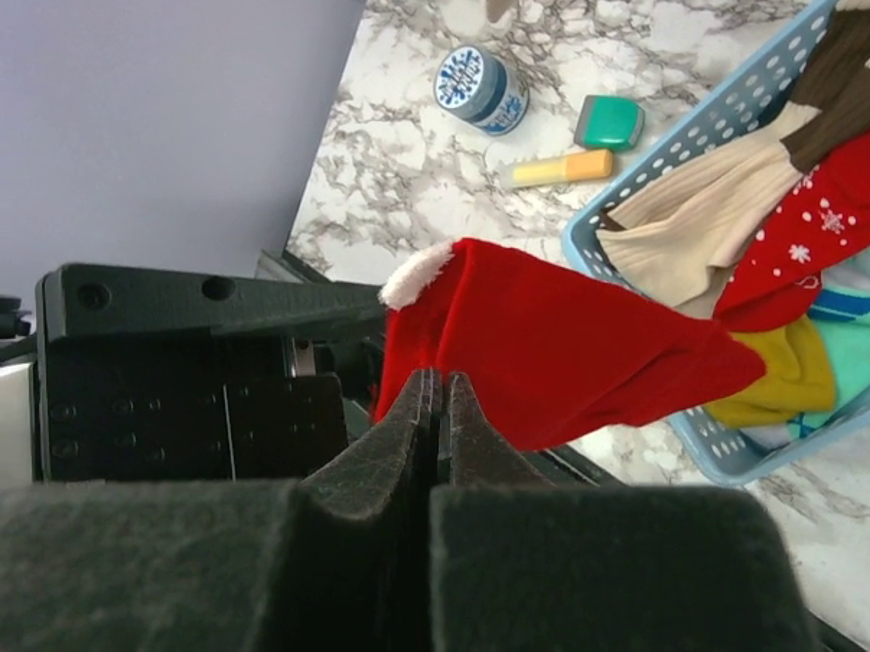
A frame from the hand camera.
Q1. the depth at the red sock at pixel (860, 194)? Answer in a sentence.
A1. The distance from the camera to the red sock at pixel (860, 194) is 320 mm.

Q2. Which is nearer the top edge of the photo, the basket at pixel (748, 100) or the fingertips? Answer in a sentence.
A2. The basket at pixel (748, 100) is closer to the top edge than the fingertips.

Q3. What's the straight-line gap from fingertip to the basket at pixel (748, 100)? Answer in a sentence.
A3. The distance separating the basket at pixel (748, 100) from the fingertips is 335 mm.

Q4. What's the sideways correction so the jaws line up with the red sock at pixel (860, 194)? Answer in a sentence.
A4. Seen from the wrist camera, the red sock at pixel (860, 194) is offset from the fingertips by 233 mm right.

